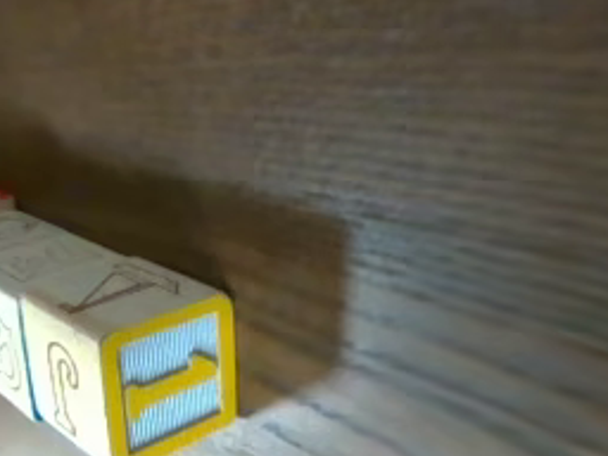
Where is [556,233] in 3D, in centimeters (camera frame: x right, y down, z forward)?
(3.2, 0.1, 10.0)

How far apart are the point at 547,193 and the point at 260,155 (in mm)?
54

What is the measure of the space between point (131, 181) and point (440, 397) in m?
0.08

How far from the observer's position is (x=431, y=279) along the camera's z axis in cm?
11.5

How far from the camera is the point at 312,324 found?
0.445 feet

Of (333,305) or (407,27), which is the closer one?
(407,27)

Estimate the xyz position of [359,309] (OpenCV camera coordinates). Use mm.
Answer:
(9, 14, 127)

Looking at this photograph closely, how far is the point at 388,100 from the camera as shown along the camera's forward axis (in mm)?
114

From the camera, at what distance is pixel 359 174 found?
12.1 centimetres

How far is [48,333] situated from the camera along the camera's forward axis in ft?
0.47

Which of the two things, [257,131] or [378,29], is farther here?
[257,131]

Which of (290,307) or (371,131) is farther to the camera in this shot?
(290,307)

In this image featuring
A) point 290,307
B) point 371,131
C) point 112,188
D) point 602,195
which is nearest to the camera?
point 602,195

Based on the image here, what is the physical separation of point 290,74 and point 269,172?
1.8 centimetres

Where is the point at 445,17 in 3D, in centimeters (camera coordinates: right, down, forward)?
(1.8, -2.7, 10.5)

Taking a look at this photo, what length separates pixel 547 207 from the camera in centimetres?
10.0

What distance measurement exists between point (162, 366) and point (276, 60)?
5.8cm

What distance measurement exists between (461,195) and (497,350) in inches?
0.88

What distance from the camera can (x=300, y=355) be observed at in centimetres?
14.0

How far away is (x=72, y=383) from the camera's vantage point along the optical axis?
0.14 m

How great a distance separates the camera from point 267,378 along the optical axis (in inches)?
5.83

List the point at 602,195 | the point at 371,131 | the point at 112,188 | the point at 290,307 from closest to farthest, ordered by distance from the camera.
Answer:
the point at 602,195 < the point at 371,131 < the point at 290,307 < the point at 112,188

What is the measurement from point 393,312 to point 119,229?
0.08 meters
